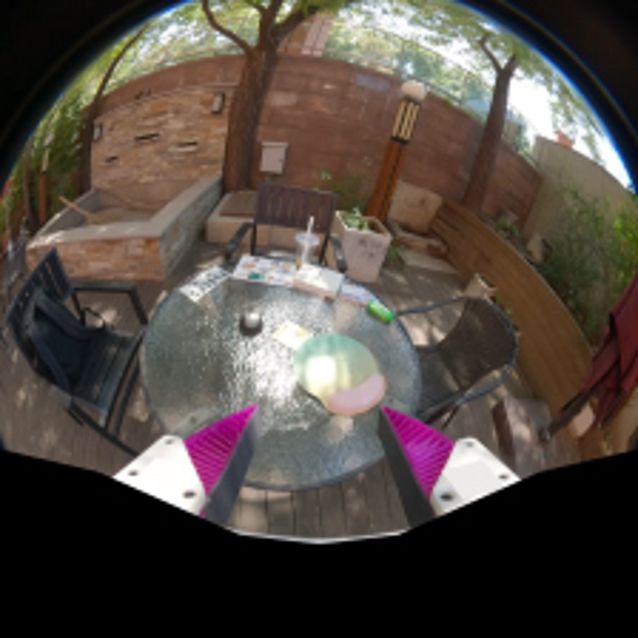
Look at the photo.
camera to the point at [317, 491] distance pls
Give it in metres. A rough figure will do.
0.9 m.
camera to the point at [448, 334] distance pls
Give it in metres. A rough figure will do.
1.2 m.
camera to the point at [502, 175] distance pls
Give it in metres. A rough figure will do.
2.9 m.
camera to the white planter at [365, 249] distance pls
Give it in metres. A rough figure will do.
2.1 m.
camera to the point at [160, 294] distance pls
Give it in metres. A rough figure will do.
1.6 m.
